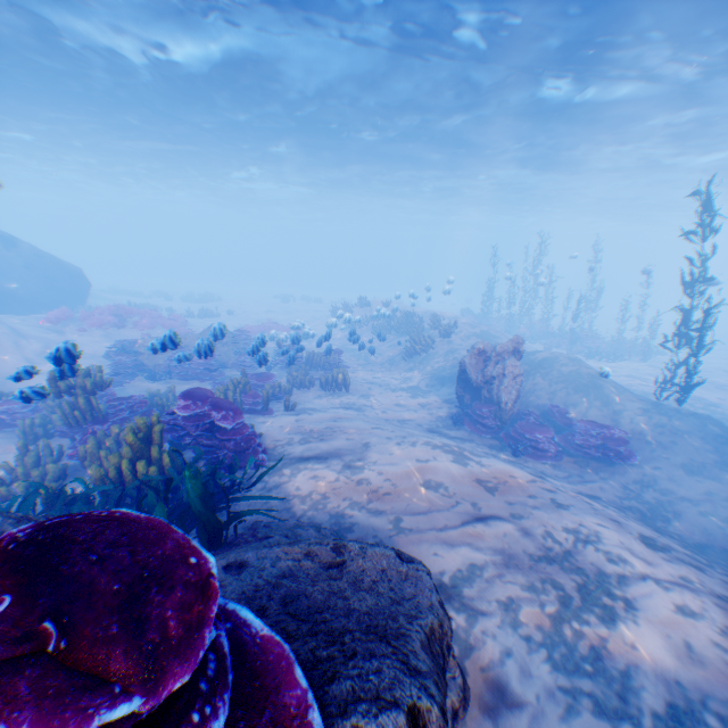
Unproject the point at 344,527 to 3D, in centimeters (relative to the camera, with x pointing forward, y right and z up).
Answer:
(473, -26, -212)

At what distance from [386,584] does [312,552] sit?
2.21 ft

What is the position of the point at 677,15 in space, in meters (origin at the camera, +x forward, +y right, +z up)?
(11.11, 9.56, 10.64)

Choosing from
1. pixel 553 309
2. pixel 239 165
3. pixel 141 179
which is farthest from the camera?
pixel 553 309

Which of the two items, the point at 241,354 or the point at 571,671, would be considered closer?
the point at 571,671

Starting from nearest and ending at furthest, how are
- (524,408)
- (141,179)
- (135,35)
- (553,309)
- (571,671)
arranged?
(571,671) → (524,408) → (135,35) → (141,179) → (553,309)

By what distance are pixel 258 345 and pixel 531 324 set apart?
24.9 m

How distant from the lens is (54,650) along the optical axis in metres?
1.10

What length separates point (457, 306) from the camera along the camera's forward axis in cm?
5009

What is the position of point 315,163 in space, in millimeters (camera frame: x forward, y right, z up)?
(30281, -4022, 16702)

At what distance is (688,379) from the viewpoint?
10727 mm

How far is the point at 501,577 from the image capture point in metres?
4.00

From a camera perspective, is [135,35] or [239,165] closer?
[135,35]

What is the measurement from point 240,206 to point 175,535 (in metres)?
65.9

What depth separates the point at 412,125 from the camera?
2102cm

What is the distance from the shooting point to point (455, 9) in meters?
11.4

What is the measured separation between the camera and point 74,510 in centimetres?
457

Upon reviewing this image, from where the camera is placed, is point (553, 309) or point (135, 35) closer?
point (135, 35)

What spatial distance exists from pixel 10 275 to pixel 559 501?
1141 inches

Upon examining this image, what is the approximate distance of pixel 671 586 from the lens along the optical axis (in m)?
4.07

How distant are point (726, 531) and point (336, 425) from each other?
26.8ft

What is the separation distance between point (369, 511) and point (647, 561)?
11.4 ft

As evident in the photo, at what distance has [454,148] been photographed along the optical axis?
24516 mm
